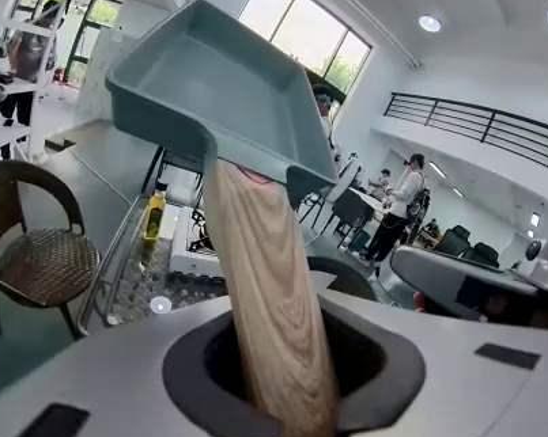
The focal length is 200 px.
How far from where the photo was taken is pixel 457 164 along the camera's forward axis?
12.784 ft

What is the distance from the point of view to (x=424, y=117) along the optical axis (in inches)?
154.66

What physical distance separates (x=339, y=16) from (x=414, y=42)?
2.358 metres

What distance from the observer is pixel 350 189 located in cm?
250.4

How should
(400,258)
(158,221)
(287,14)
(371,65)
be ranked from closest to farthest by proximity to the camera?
(400,258), (158,221), (287,14), (371,65)

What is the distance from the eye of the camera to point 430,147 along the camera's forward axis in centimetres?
373.6

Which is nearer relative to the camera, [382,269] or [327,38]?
[382,269]

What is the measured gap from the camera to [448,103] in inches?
133.85

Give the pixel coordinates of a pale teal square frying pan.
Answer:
(218, 94)

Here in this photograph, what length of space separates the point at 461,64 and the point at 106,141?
24.621 ft

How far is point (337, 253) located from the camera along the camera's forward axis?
2.696m

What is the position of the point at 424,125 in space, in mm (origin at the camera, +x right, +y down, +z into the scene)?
(3627, -2131, 3878)

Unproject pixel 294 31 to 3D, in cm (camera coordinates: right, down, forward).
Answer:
(44.6, -445.1, 370.2)

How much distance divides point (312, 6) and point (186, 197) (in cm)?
542.2

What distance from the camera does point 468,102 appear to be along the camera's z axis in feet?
9.732

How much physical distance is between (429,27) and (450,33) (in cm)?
120.9

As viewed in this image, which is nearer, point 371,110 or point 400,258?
point 400,258

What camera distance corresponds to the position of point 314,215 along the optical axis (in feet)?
11.311
